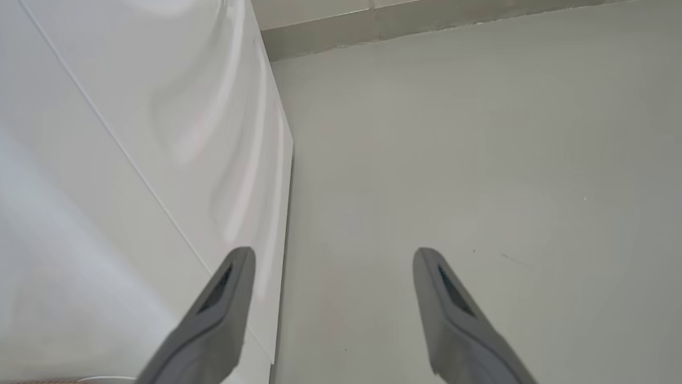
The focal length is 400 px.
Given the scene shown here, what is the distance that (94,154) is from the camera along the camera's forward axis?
0.186 meters

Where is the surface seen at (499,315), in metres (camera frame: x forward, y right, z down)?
(0.435, 0.168, 0.132)

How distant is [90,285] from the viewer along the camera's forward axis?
21.6cm

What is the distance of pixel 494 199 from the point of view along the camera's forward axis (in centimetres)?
54.4

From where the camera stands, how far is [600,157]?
22.00 inches

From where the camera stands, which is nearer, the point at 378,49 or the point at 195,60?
the point at 195,60

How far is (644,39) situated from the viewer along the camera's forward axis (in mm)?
719

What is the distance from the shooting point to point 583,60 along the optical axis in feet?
2.324

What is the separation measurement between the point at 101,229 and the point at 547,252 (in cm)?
46.4

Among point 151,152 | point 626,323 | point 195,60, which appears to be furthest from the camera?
point 626,323

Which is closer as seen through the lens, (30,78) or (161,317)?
(30,78)

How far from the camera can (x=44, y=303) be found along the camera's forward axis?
230 mm

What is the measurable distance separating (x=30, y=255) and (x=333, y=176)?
0.460m

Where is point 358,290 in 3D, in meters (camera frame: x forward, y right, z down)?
(0.486, 0.020, 0.120)

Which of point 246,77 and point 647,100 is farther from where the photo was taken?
point 647,100

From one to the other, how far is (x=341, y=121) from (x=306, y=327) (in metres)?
0.381

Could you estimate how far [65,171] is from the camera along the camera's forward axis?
16.7cm

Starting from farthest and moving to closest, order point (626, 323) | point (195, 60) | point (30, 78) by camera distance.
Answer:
1. point (626, 323)
2. point (195, 60)
3. point (30, 78)

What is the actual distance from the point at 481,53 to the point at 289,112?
0.388 metres

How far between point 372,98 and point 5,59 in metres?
0.644

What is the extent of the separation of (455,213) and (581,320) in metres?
0.186

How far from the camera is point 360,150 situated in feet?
2.158

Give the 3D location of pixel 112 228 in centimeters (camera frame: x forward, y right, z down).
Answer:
(19.5, -11.6, 1.9)
